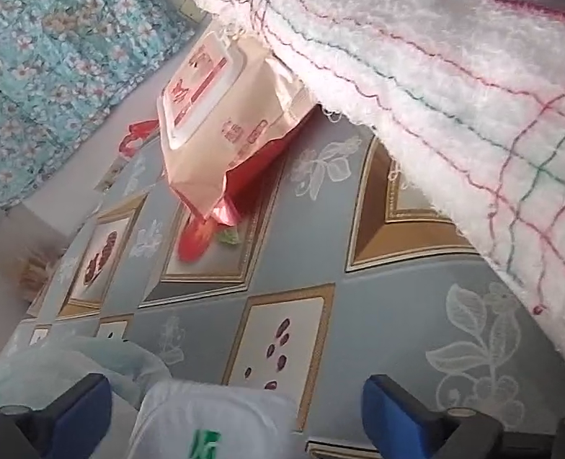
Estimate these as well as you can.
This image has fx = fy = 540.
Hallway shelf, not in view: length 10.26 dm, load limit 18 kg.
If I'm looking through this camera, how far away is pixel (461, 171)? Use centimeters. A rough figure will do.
15 centimeters
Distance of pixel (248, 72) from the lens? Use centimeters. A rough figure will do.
33 centimeters
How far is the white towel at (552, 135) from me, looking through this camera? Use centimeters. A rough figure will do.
12 centimeters
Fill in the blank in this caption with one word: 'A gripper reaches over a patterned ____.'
tablecloth
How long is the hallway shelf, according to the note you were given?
The note says the hallway shelf is 10.26 dm long.
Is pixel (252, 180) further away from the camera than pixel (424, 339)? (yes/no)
yes
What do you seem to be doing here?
I seem to be handling a white item with green print over a cloth-covered table.
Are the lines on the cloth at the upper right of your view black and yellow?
No, the lines on that white cloth are red and green.
